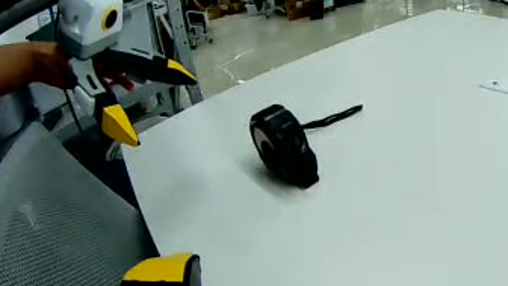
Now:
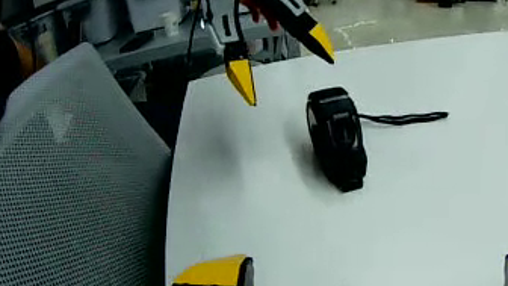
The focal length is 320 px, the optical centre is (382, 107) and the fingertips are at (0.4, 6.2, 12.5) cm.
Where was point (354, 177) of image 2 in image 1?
[311, 175]
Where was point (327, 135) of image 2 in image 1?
[280, 144]
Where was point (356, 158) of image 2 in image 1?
[307, 158]
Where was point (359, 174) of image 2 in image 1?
[314, 172]
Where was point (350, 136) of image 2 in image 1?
[299, 140]
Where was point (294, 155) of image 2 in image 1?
[249, 174]
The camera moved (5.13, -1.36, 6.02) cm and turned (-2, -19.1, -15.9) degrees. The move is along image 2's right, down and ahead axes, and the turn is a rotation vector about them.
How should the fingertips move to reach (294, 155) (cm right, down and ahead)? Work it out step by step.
Match in image 1: (249, 174)
Lens distortion: too large to triangulate
Depth by eye ≈ 37.2 cm
Right of the camera ≈ -10.6 cm
Down from the camera ≈ 5.7 cm
From the fingertips = (right, down, depth) - fingertips = (-10.6, 5.7, 37.2) - (0.4, 6.2, 12.5) = (-11.0, -0.5, 24.7) cm
Between the fingers? no
